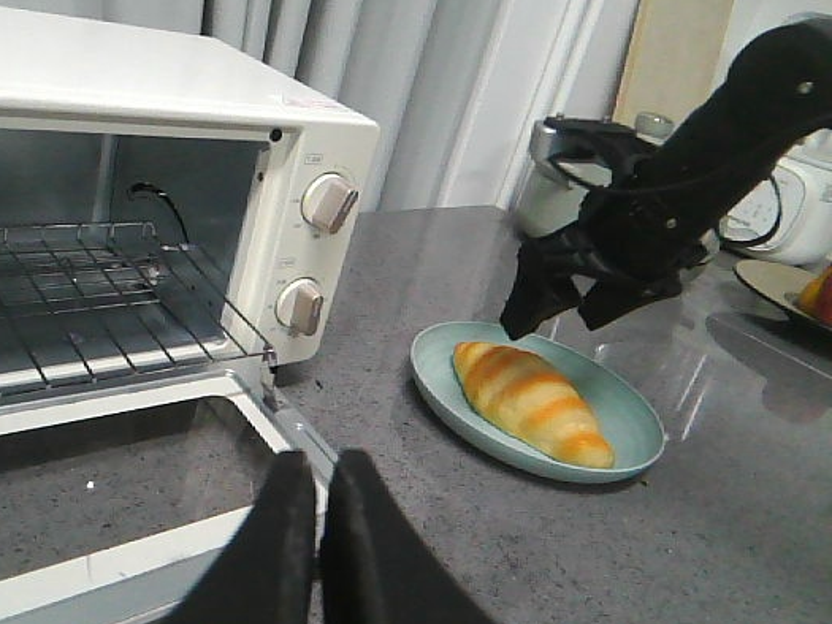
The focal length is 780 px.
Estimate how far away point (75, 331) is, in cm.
50.0
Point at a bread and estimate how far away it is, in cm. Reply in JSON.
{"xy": [512, 387], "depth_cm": 58.9}
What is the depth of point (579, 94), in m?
1.11
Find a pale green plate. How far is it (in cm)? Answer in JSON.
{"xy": [629, 423], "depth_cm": 63.5}
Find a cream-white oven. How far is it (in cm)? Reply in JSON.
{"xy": [87, 220], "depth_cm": 62.7}
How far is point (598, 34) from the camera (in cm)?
107.1
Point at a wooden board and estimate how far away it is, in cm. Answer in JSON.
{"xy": [682, 19], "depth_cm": 115.2}
